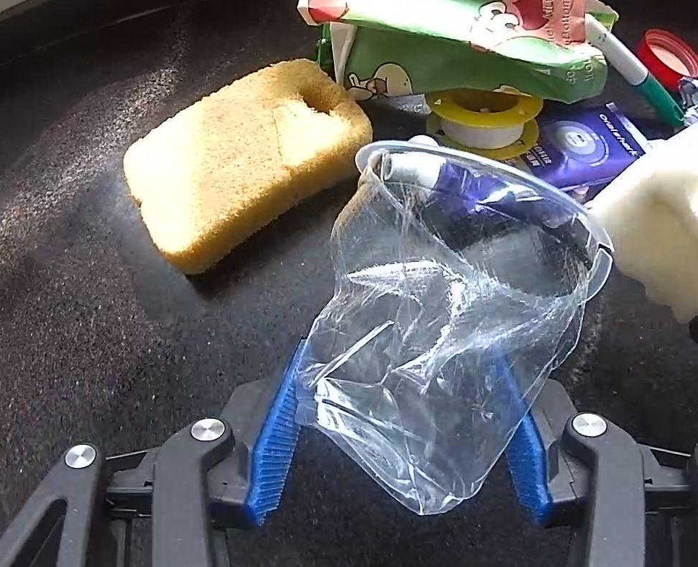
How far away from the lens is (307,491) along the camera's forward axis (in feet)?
0.507

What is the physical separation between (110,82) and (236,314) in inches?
7.23

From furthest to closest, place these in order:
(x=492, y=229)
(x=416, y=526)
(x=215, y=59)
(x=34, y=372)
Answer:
(x=215, y=59) → (x=34, y=372) → (x=416, y=526) → (x=492, y=229)

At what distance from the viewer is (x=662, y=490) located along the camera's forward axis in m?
0.060

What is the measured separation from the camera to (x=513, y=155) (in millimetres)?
184

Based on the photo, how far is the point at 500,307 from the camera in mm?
84

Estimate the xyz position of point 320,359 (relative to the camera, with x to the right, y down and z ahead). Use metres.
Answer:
(-0.007, 0.017, 0.102)

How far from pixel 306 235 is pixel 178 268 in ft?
0.187

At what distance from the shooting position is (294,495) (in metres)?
0.154

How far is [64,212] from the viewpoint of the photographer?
0.657 ft

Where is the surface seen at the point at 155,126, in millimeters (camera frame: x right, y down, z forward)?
(-109, -83, 218)

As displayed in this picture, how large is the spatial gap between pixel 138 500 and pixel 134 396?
110 millimetres

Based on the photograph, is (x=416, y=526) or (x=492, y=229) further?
(x=416, y=526)

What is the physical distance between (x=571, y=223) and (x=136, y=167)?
0.170 metres

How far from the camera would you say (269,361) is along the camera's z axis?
17.3 cm

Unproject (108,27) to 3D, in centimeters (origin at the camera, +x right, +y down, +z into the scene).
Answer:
(-18.7, -18.3, 25.7)

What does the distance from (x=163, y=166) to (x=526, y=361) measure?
0.517 feet

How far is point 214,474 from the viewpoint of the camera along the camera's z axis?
7.5 centimetres

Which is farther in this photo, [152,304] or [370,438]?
[152,304]

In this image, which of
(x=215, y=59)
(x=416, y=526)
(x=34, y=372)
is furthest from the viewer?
(x=215, y=59)

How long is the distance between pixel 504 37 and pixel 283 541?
0.217 metres

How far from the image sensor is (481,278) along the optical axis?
8.5cm
